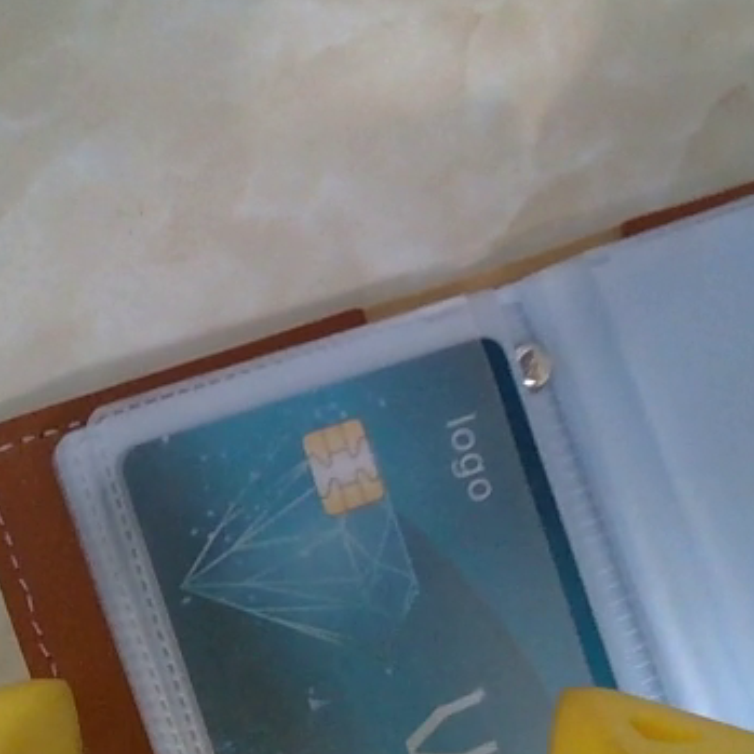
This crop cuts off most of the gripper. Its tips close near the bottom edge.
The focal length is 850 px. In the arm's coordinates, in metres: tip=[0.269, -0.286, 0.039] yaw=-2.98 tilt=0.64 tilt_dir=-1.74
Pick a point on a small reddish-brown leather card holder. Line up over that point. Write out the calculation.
Small reddish-brown leather card holder: at (44, 541)
Going straight down, the gripper lands at: (290, 705)
Error right in the picture ≈ -0.030 m
Error up in the picture ≈ 0.020 m
Picture right, in the arm's axes = (cos(yaw), sin(yaw)) = (cos(-2.98), sin(-2.98)) = (-0.987, -0.161)
Picture up, in the arm's axes = (-sin(yaw), cos(yaw)) = (0.161, -0.987)
Move = error right · picture right + error up · picture up = -0.030 · (-0.987, -0.161) + 0.020 · (0.161, -0.987) = (0.033, -0.015) m
Goal = tip + move = (0.269, -0.286) + (0.033, -0.015) = (0.302, -0.301) m
Length of the move = √(0.033² + (-0.015)²) = 0.036 m
Lined up before moving (within 0.02 m)? 0.036 ≥ 0.02, so no
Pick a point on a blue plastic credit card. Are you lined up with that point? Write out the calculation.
Blue plastic credit card: at (366, 627)
Going straight down, the gripper lands at: (290, 705)
Error right in the picture ≈ 0.011 m
Error up in the picture ≈ 0.009 m
Picture right, in the arm's axes = (cos(yaw), sin(yaw)) = (cos(-2.98), sin(-2.98)) = (-0.987, -0.161)
Picture up, in the arm's axes = (-sin(yaw), cos(yaw)) = (0.161, -0.987)
Move = error right · picture right + error up · picture up = 0.011 · (-0.987, -0.161) + 0.009 · (0.161, -0.987) = (-0.009, -0.011) m
Goal = tip + move = (0.269, -0.286) + (-0.009, -0.011) = (0.260, -0.297) m
Length of the move = √((-0.009)² + (-0.011)²) = 0.014 m
Lined up (within 0.02 m)? 0.014 < 0.02, so yes
